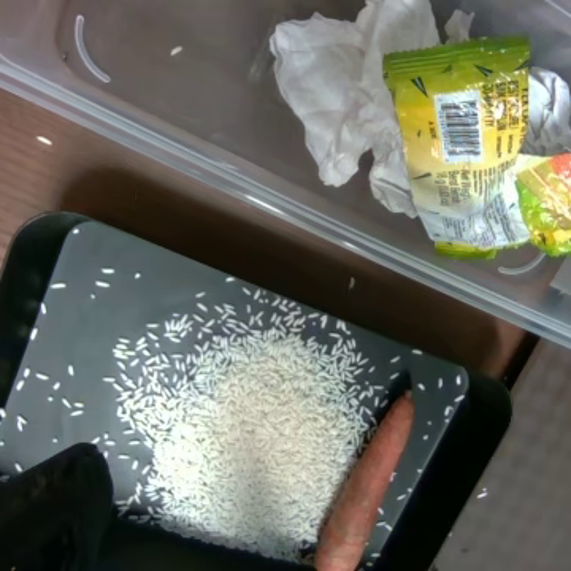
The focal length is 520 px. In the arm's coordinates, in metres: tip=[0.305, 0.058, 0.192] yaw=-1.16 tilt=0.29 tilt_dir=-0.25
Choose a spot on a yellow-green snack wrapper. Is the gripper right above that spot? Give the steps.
Yellow-green snack wrapper: at (457, 84)
Spot straight below the gripper: (276, 265)
Offset right in the image ≈ 0.068 m
Offset up in the image ≈ 0.087 m
Image right, in the arm's axes = (cos(yaw), sin(yaw)) = (cos(-1.16), sin(-1.16)) = (0.399, -0.917)
Image up, in the arm's axes = (-sin(yaw), cos(yaw)) = (0.917, 0.399)
Move = offset right × image right + offset up × image up = 0.068 × (0.399, -0.917) + 0.087 × (0.917, 0.399) = (0.107, -0.028) m
Goal = tip + move = (0.305, 0.058) + (0.107, -0.028) = (0.412, 0.030) m
Distance to move = √(0.107² + (-0.028)²) = 0.111 m
Lined up (within 0.02 m)? 0.111 ≥ 0.02, so no
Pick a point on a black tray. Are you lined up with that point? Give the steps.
Black tray: at (65, 245)
Spot straight below the gripper: (276, 265)
Offset right in the image ≈ -0.109 m
Offset up in the image ≈ 0.014 m
Image right, in the arm's axes = (cos(yaw), sin(yaw)) = (cos(-1.16), sin(-1.16)) = (0.399, -0.917)
Image up, in the arm's axes = (-sin(yaw), cos(yaw)) = (0.917, 0.399)
Move = offset right × image right + offset up × image up = -0.109 × (0.399, -0.917) + 0.014 × (0.917, 0.399) = (-0.031, 0.106) m
Goal = tip + move = (0.305, 0.058) + (-0.031, 0.106) = (0.274, 0.164) m
Distance to move = √((-0.031)² + 0.106²) = 0.110 m
Lined up (within 0.02 m)? 0.110 ≥ 0.02, so no
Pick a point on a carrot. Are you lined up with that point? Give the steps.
Carrot: at (356, 509)
Spot straight below the gripper: (276, 265)
Offset right in the image ≈ 0.044 m
Offset up in the image ≈ -0.148 m
Image right, in the arm's axes = (cos(yaw), sin(yaw)) = (cos(-1.16), sin(-1.16)) = (0.399, -0.917)
Image up, in the arm's axes = (-sin(yaw), cos(yaw)) = (0.917, 0.399)
Move = offset right × image right + offset up × image up = 0.044 × (0.399, -0.917) + (-0.148) × (0.917, 0.399) = (-0.118, -0.099) m
Goal = tip + move = (0.305, 0.058) + (-0.118, -0.099) = (0.187, -0.041) m
Distance to move = √((-0.118)² + (-0.099)²) = 0.154 m
Lined up (within 0.02 m)? 0.154 ≥ 0.02, so no
